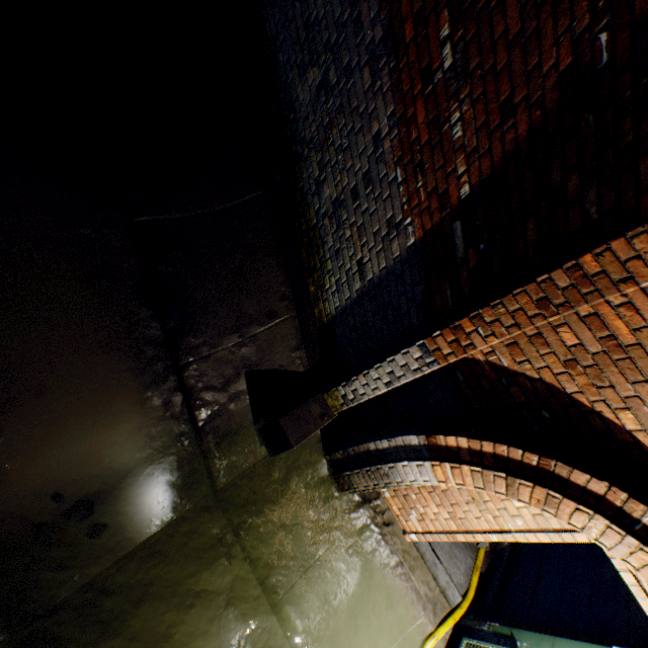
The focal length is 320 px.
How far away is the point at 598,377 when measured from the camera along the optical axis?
209cm

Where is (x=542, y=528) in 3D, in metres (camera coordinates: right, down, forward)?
(1.97, 1.84, 2.92)

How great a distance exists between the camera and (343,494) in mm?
3939

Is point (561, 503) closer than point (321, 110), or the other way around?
point (561, 503)

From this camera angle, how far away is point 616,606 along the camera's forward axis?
11.3 feet

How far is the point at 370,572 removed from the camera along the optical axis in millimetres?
3773

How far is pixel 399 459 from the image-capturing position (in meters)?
3.20

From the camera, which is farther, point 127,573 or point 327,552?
point 327,552

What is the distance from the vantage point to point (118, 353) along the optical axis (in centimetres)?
291

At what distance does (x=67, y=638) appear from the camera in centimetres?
250

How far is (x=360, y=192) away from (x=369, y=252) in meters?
0.55

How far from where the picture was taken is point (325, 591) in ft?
11.6

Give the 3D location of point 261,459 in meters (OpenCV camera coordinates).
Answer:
(-0.73, 1.59, 3.81)

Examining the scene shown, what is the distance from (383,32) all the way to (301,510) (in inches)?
183

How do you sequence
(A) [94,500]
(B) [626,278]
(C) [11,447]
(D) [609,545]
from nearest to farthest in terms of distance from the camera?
(B) [626,278] < (D) [609,545] < (C) [11,447] < (A) [94,500]

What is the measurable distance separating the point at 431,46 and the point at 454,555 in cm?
562

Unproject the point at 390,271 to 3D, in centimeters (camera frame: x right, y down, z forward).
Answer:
(62, -49, 303)

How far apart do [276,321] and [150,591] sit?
9.07 ft

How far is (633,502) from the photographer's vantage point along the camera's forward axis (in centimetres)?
204

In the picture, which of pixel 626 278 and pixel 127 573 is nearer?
pixel 626 278

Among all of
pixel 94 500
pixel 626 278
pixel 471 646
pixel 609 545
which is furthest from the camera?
pixel 471 646

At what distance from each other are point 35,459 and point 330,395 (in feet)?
8.59

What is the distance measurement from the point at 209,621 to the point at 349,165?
174 inches
